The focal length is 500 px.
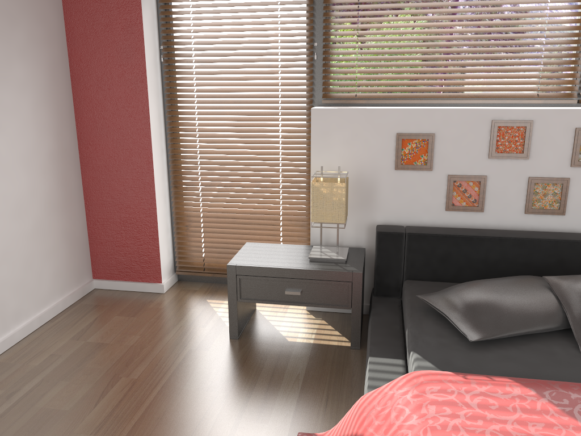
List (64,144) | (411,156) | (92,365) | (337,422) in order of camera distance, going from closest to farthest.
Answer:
(337,422) < (92,365) < (411,156) < (64,144)

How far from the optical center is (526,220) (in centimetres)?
272

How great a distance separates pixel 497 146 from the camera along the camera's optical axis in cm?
265

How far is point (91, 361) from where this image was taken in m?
2.50

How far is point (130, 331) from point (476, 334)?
1.82m

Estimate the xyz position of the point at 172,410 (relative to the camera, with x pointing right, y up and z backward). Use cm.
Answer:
(-50, -81, -212)

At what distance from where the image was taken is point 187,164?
10.7 ft

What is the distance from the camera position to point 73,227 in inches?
125

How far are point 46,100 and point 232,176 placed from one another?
45.4 inches

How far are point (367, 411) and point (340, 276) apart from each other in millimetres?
861

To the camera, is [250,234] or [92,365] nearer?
[92,365]

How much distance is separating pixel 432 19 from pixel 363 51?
1.34 feet

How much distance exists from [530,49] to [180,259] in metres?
2.50

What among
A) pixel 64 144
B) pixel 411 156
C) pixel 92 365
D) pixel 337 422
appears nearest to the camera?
pixel 337 422

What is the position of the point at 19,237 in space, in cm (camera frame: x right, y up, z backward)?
(-145, -10, -270)

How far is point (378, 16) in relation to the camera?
2.91 metres

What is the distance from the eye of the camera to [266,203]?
324 centimetres

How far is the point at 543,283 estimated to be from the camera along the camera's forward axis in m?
2.26

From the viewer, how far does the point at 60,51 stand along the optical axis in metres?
2.97

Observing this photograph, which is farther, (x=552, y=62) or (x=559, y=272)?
(x=552, y=62)

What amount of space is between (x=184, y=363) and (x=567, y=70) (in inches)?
100

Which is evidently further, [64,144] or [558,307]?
[64,144]

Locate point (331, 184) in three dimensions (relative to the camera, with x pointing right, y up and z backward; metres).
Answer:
(0.21, 0.17, -2.55)
